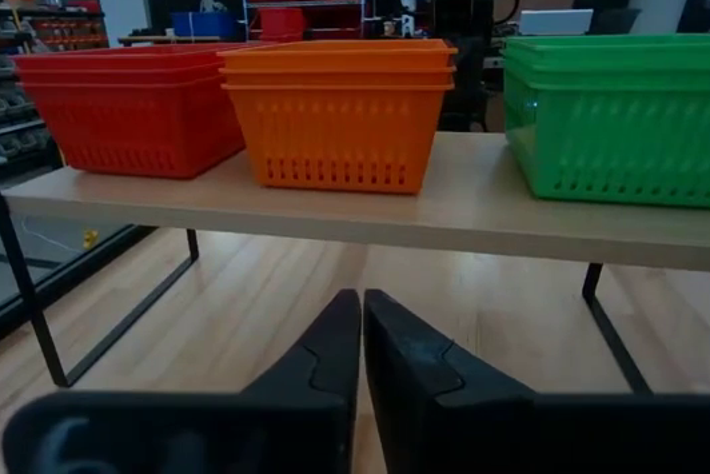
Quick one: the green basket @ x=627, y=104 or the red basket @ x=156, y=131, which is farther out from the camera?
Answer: red basket
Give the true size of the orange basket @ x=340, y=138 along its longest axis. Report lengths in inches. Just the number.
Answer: 3.9
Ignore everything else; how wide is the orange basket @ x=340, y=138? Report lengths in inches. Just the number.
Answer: 2.1
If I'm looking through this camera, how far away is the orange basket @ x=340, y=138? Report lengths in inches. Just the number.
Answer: 8.7
